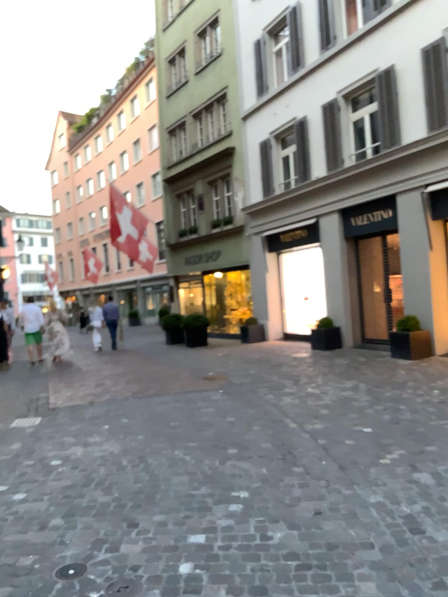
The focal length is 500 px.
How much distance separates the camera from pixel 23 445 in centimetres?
478

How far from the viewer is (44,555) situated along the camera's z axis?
8.97 ft

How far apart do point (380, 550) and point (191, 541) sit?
1.00m

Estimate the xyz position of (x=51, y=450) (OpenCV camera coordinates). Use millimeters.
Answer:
(-1566, 1444, 4594)

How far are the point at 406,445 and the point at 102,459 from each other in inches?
101

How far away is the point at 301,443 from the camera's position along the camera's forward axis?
176 inches

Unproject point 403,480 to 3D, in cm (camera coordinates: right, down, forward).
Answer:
(124, 130, 347)

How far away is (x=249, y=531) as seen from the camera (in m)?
2.86

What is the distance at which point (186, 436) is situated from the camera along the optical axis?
486 centimetres

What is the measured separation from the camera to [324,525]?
2898 mm

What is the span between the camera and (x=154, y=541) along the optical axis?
2805mm

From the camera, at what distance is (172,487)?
11.7ft

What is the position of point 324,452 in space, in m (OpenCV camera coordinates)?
(0.84, 1.33, 4.17)

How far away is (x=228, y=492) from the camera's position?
3432 mm
